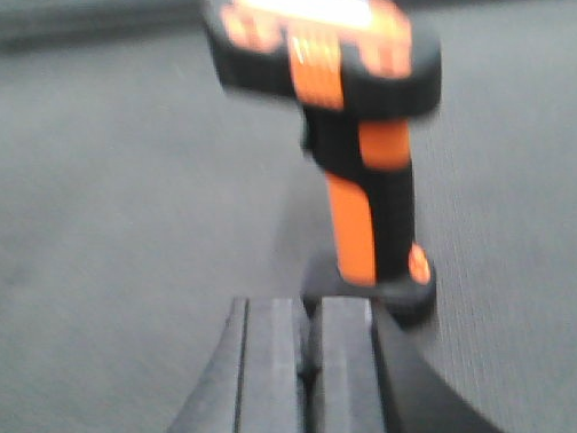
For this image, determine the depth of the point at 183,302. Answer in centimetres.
37.3
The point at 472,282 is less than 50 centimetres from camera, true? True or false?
true
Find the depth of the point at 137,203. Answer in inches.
19.1
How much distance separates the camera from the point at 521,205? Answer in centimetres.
39.8
